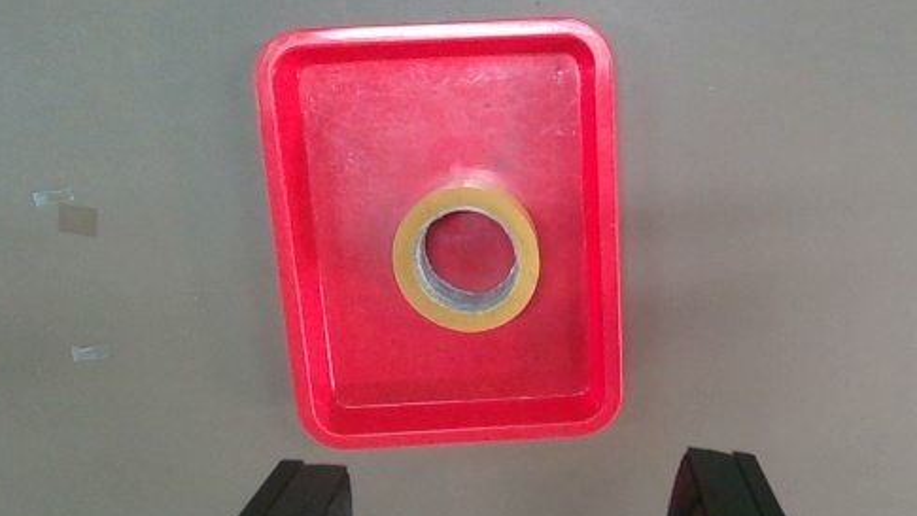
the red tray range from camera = 22.9 inches.
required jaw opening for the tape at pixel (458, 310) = 4.4 inches.
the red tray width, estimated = 10.5 inches.
